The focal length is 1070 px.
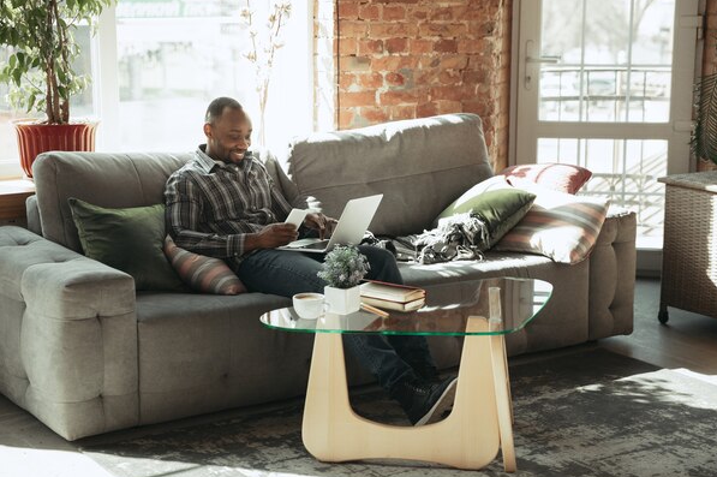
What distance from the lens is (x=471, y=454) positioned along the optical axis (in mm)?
3257

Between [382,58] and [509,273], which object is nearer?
[509,273]

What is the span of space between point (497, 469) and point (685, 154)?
3082 millimetres

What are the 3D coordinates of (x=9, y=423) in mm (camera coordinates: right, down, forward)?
(-1203, 637, 3694)

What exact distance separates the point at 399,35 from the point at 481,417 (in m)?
2.64

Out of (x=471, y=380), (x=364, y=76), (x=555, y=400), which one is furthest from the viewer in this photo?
(x=364, y=76)

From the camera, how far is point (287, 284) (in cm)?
381

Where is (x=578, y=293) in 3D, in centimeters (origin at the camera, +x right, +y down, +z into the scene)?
(93, 23, 454)

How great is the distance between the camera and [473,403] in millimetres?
3224

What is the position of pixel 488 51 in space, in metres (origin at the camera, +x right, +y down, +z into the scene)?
(0.67, -0.97, 5.59)

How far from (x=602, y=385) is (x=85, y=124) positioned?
237 centimetres

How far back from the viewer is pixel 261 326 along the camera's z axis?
3.78 meters

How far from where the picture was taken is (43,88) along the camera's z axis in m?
4.74

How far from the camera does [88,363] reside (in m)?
3.45

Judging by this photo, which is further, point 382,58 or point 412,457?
point 382,58

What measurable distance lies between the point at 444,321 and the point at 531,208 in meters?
1.55

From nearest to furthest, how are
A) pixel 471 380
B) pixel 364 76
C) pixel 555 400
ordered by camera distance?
pixel 471 380, pixel 555 400, pixel 364 76

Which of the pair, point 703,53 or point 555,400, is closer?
point 555,400

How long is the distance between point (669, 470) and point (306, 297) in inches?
48.2

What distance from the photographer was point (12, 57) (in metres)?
4.39

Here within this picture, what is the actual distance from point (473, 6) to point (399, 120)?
73 centimetres

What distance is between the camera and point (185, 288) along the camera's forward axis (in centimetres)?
397

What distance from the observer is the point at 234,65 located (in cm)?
555
